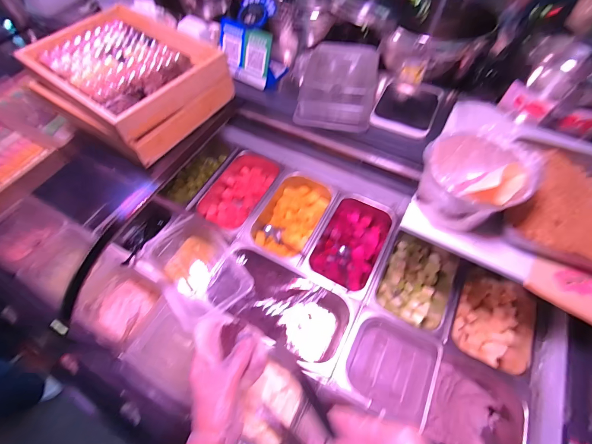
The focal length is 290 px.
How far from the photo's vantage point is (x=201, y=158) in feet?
3.050

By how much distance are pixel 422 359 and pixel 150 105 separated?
2.413ft

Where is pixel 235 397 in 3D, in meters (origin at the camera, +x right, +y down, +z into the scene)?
(-0.082, 0.232, 0.391)

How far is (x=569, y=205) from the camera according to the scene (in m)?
0.566

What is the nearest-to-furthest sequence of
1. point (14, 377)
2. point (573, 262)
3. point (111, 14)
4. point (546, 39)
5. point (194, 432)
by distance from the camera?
1. point (194, 432)
2. point (573, 262)
3. point (546, 39)
4. point (111, 14)
5. point (14, 377)

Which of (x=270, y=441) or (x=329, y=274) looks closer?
(x=270, y=441)

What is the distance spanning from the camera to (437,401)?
0.595 m

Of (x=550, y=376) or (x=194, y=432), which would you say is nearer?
(x=194, y=432)

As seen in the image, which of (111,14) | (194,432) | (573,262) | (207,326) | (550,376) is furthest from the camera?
(111,14)

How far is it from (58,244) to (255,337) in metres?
0.565

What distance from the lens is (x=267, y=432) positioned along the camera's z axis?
1.766 ft

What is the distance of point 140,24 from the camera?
0.747 metres

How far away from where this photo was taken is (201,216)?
2.578ft

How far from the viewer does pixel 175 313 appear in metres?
0.584

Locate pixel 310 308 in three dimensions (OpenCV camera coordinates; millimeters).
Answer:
(33, 211, 723)

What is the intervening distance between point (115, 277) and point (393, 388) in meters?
0.648

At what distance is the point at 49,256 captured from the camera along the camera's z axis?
0.665 m

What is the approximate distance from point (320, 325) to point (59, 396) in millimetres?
1175

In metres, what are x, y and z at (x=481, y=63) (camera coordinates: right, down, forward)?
(0.517, -0.447, 0.839)

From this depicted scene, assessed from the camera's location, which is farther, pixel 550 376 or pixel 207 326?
pixel 550 376

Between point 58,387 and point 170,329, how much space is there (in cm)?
99.9

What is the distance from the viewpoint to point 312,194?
33.05 inches

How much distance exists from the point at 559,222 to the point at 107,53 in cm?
102.9
